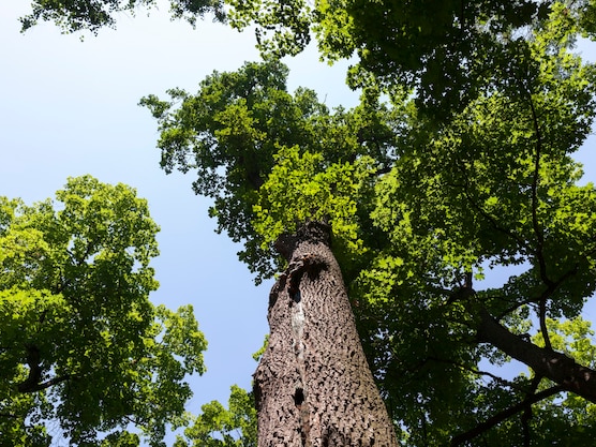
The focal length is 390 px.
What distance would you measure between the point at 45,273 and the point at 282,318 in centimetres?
892

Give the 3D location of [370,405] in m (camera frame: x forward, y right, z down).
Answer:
(3.56, 0.66, 1.65)

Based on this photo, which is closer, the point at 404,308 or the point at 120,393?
the point at 404,308

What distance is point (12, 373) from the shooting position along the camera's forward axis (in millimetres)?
9645

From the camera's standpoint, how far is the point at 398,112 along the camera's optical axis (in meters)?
15.2

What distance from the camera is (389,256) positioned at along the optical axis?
8.04 metres

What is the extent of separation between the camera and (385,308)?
7760 mm

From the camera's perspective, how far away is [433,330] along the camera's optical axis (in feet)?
24.9

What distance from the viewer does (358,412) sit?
342cm

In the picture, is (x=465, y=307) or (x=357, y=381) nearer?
(x=357, y=381)

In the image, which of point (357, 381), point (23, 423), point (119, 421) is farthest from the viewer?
point (119, 421)

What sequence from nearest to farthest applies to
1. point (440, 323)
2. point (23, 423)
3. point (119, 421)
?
point (440, 323), point (23, 423), point (119, 421)

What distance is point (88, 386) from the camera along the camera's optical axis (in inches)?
393

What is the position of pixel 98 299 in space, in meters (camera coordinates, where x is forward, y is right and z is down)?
(10.76, -5.38, 2.05)

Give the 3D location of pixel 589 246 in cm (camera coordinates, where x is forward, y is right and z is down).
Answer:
(728, 549, 42)

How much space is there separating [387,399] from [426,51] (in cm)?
666

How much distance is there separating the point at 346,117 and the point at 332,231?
7926mm

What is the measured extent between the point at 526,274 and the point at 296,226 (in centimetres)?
663

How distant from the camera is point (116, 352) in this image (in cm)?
1039

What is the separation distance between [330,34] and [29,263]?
10.2 m

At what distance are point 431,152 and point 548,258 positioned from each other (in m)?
3.13

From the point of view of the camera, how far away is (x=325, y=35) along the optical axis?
827cm

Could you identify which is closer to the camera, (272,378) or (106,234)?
(272,378)
